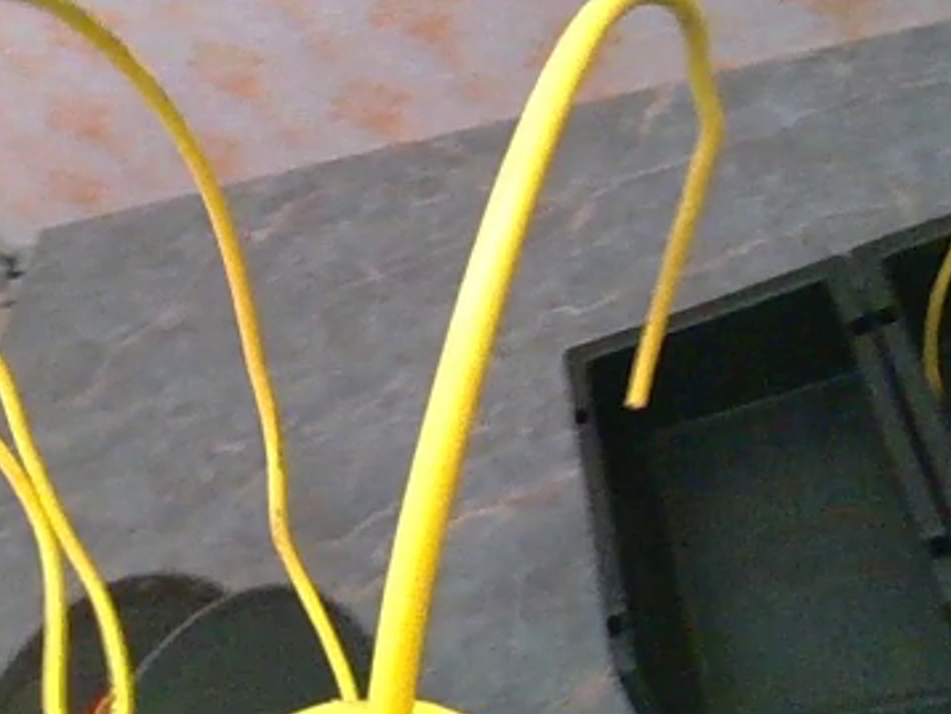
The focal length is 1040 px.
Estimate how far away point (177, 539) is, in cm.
63.5
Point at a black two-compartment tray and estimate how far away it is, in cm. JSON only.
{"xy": [795, 632], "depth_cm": 42.1}
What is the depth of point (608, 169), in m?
0.592
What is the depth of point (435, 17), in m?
0.595
